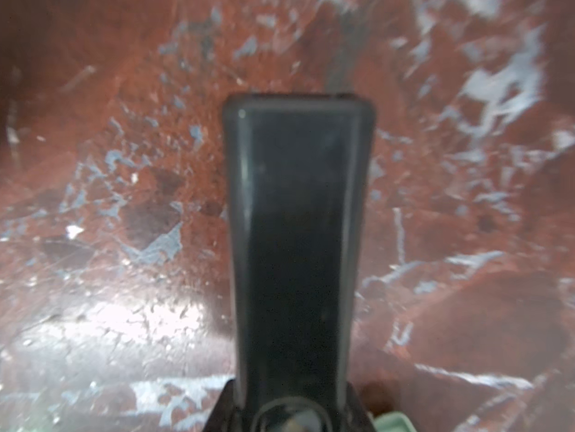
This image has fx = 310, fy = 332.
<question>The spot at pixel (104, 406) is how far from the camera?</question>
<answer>approx. 11 cm</answer>
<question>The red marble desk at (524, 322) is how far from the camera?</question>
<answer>approx. 13 cm</answer>
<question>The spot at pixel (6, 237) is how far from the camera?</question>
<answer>approx. 9 cm</answer>
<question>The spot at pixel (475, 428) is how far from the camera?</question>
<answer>approx. 14 cm</answer>
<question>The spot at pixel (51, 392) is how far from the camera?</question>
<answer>approx. 11 cm</answer>
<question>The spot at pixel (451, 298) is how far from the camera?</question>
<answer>approx. 12 cm</answer>
